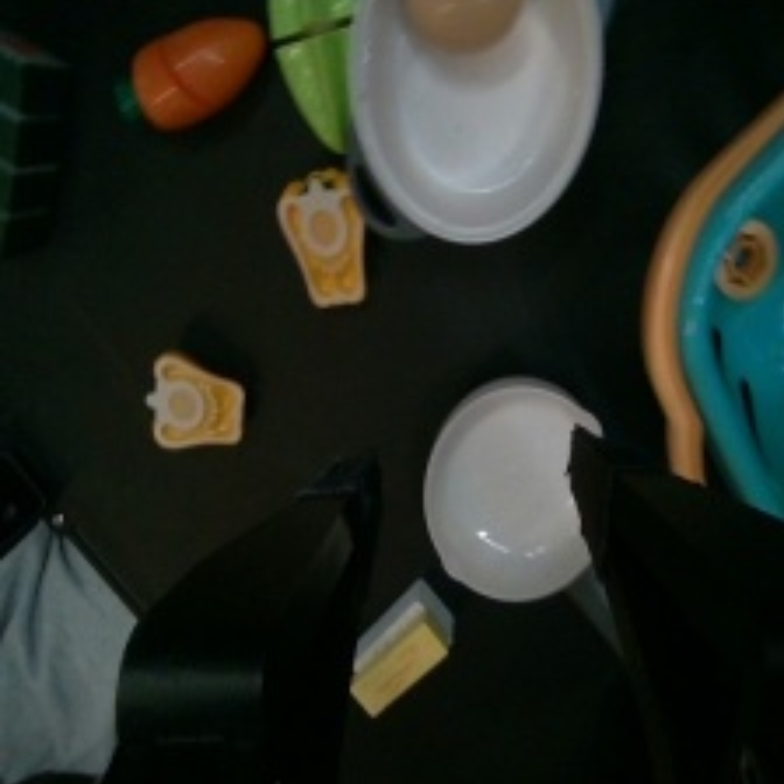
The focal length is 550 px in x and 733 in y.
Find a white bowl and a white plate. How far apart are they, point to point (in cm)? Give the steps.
White bowl: at (467, 148), depth ≈ 31.5 cm
White plate: at (502, 516), depth ≈ 36.9 cm
Offset in the image plane ≈ 16.8 cm
Depth offset = 36.9 - 31.5 = 5.4 cm
Total distance = √(offset in the image plane² + depth offset²) = √(16.8² + 5.4²) = 17.6 cm
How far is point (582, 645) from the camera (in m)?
0.40
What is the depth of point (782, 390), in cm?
33.4
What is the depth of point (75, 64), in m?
0.32
